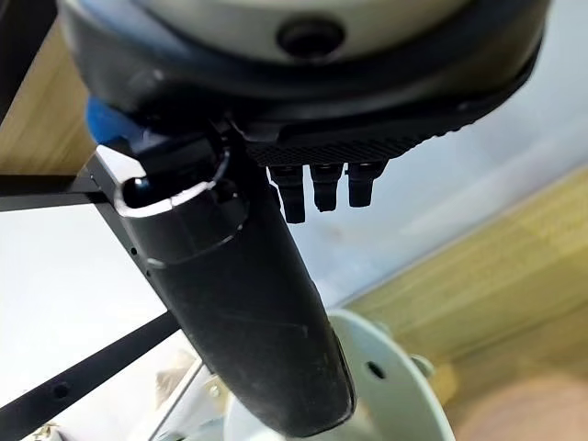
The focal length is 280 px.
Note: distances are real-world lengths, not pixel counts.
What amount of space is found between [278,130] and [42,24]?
0.211 m

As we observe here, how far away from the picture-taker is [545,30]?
0.189m

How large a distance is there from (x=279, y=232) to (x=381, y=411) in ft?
0.545

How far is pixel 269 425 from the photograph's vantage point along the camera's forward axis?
0.087 metres

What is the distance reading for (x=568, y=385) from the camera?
6.24 inches

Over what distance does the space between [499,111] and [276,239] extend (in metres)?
0.234

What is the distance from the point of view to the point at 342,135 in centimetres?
5.8

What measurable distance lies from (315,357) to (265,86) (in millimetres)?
66

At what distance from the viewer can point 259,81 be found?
0.152ft

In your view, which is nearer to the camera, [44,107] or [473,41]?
[473,41]

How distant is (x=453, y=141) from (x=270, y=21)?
0.228 meters

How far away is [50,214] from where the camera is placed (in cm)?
29.6

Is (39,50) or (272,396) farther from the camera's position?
(39,50)

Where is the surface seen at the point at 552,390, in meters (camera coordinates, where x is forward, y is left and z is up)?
(0.163, -0.155, -0.096)

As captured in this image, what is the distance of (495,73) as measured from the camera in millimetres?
49

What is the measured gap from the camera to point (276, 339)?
0.220 ft

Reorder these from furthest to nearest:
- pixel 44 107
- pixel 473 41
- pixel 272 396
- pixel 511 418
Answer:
pixel 44 107 > pixel 511 418 > pixel 272 396 > pixel 473 41

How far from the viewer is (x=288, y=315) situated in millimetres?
66

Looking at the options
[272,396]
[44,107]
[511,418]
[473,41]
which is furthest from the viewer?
[44,107]

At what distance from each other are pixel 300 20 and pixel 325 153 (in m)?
0.036

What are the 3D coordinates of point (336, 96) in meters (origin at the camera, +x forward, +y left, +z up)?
(0.049, -0.008, 0.023)

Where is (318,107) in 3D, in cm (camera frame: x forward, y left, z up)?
(5.1, -0.5, 2.2)
